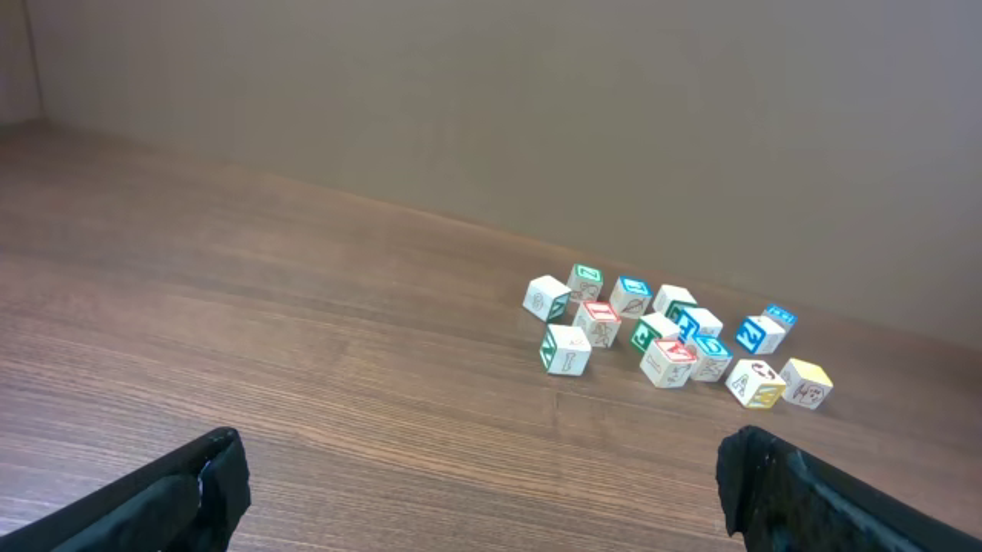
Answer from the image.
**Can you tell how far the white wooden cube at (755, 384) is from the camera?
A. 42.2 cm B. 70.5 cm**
A. 42.2 cm

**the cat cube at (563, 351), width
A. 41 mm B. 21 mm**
A. 41 mm

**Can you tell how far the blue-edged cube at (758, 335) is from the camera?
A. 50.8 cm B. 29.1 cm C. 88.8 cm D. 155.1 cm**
A. 50.8 cm

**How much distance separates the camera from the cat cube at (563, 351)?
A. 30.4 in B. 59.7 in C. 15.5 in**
C. 15.5 in

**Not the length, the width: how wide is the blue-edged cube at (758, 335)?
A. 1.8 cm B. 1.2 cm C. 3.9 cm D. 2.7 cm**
C. 3.9 cm

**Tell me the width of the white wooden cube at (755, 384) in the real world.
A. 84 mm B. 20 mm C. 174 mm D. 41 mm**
D. 41 mm

